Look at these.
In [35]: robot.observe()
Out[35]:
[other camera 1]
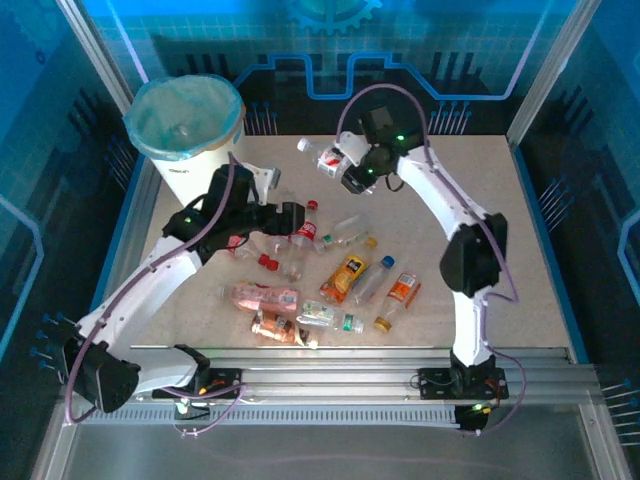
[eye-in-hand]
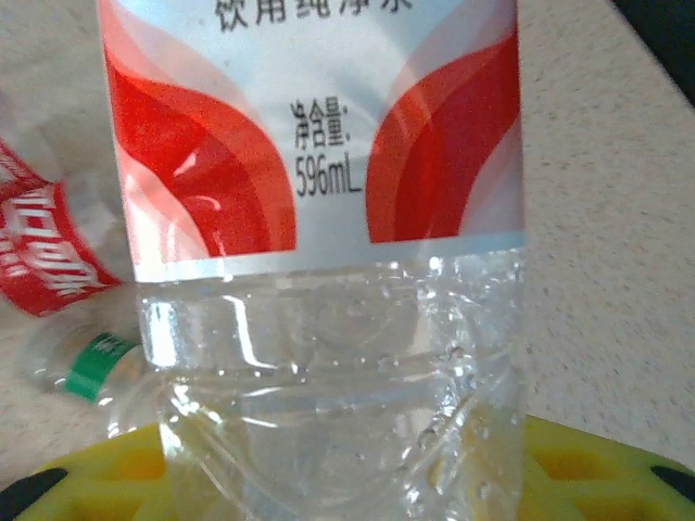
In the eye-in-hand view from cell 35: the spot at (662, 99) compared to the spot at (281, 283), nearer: the spot at (281, 283)
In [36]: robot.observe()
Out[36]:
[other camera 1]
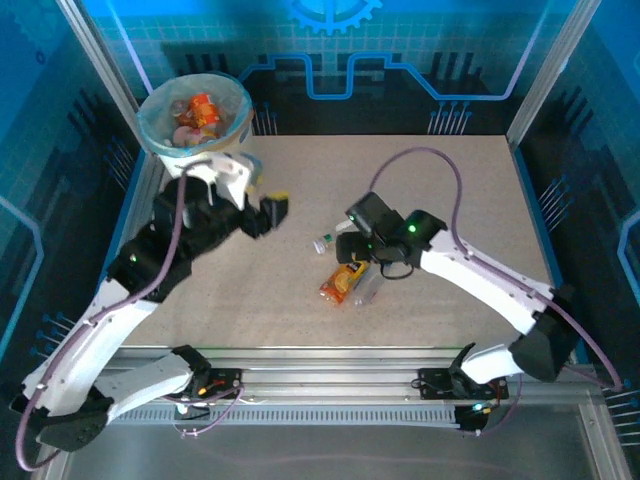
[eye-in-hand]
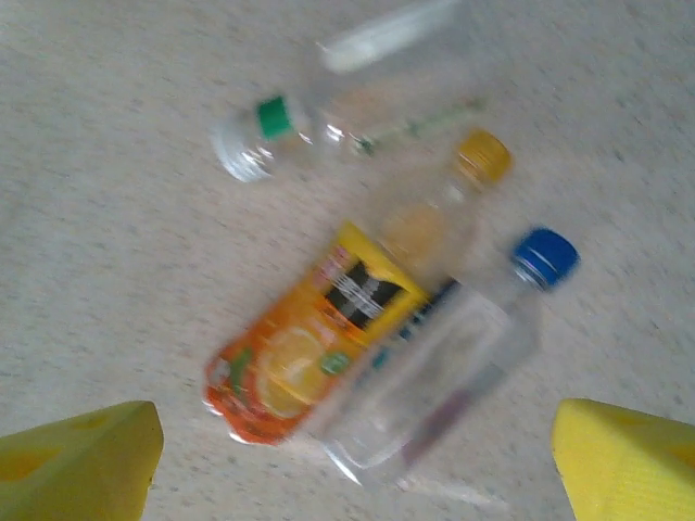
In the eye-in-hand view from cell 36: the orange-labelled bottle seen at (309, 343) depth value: 21.4 cm
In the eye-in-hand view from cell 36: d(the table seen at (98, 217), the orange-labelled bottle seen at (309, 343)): 19.6 cm
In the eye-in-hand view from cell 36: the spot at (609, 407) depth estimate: 8.4 cm
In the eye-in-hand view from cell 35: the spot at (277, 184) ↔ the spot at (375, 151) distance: 1.6 cm
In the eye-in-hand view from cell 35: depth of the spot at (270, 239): 6.7 cm
